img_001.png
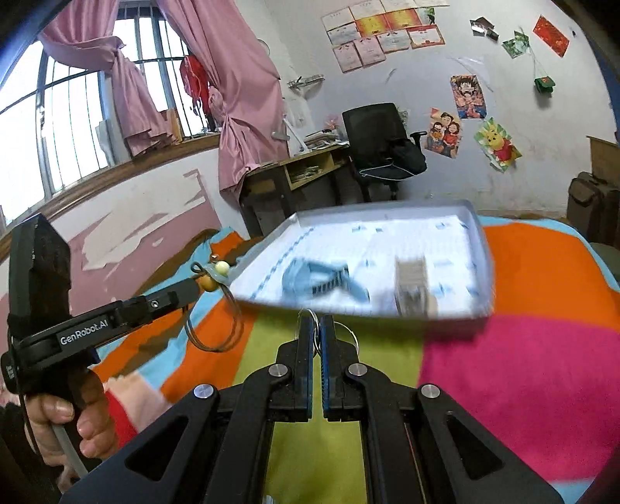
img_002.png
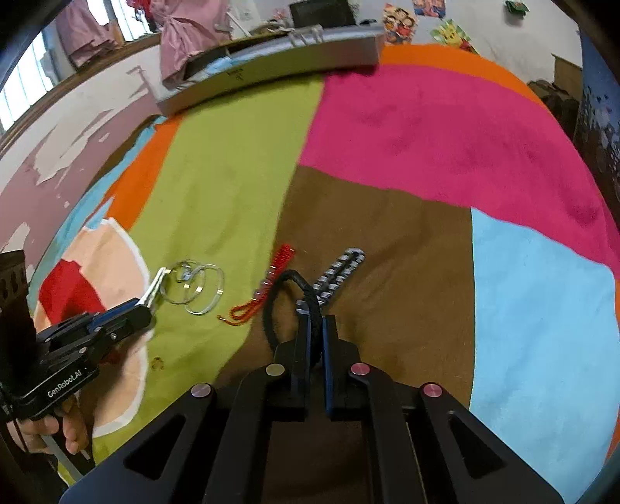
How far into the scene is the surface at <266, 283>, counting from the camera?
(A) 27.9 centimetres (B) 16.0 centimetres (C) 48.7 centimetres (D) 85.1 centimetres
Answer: B
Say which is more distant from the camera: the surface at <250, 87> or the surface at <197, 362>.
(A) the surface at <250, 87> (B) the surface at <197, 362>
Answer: A
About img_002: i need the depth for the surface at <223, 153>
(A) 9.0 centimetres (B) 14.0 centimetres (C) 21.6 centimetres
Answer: C
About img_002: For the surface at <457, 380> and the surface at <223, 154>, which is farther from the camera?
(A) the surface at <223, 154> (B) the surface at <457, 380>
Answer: A
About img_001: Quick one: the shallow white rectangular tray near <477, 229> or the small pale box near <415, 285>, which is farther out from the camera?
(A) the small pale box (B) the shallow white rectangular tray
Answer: B
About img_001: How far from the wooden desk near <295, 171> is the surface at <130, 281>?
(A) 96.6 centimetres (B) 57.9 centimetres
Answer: A
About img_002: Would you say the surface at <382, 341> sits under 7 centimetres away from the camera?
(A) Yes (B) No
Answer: B
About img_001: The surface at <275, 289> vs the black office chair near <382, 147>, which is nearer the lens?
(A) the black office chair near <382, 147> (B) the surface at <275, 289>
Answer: B
